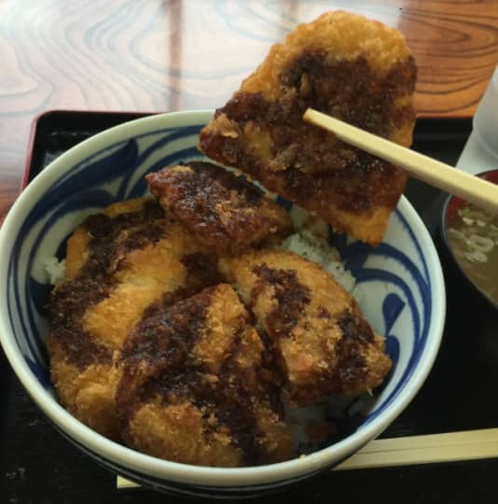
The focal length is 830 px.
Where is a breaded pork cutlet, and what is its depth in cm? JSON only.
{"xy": [115, 298], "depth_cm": 29.7}
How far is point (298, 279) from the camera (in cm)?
30.3
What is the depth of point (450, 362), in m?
0.335
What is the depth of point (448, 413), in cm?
32.4
